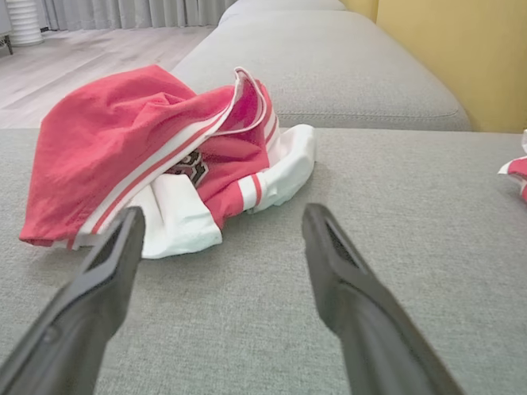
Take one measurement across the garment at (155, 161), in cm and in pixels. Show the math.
Real size ≈ 19.0 cm
Edge pixels: (35, 158), (312, 166)
Size in pixels = √((312 − 35)² + (166 − 158)²) = 277 px
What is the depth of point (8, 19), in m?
2.749
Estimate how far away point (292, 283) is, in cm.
22.4
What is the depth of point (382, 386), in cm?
6.5
